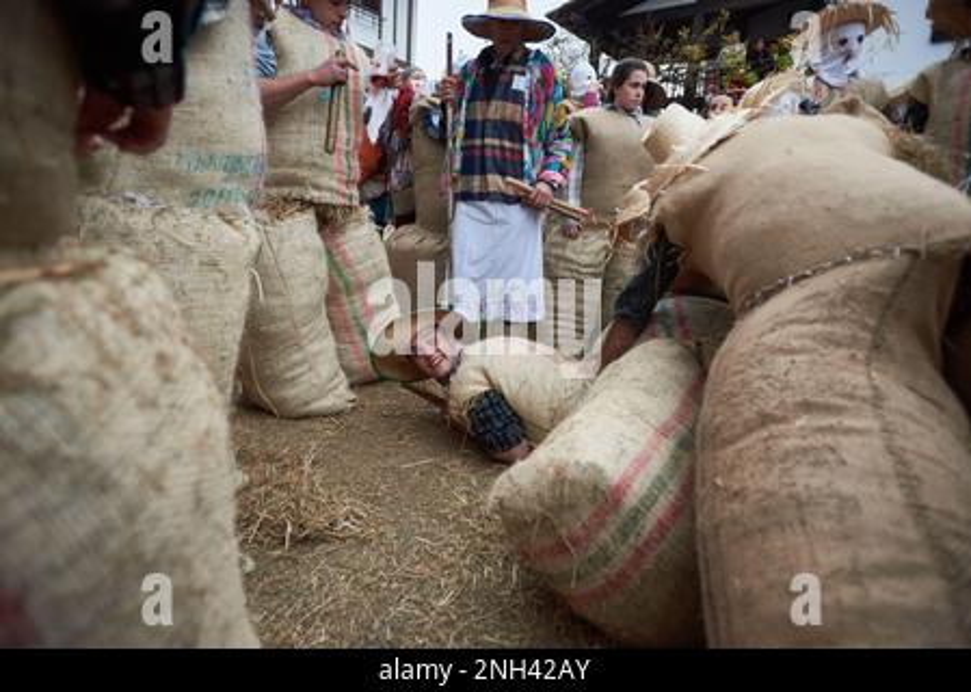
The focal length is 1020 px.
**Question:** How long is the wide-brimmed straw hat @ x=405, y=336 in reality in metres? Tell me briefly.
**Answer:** Around 0.37m long.

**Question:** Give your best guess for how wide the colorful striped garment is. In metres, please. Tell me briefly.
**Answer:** Maybe 0.50m.

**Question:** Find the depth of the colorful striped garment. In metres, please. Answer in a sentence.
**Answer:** I'd say 4.38m.

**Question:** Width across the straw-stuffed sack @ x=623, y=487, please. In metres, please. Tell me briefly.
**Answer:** 0.44m wide.

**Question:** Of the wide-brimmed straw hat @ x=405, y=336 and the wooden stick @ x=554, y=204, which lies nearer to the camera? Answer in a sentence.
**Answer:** I'd say the wide-brimmed straw hat.

